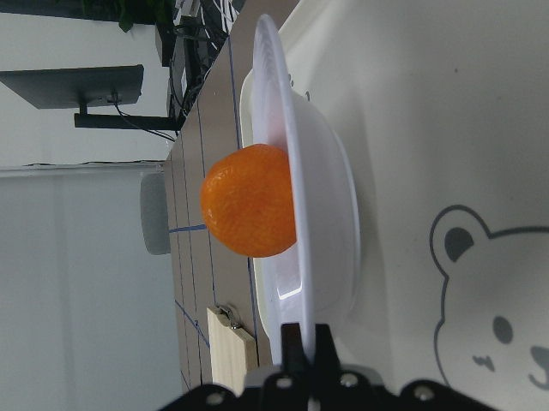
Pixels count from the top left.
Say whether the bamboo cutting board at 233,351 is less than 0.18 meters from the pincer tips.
Nope.

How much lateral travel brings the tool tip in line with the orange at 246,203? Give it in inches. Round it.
Left 1 inch.

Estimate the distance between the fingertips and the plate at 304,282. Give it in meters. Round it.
0.05 meters.

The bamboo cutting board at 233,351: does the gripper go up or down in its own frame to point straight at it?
Move down.

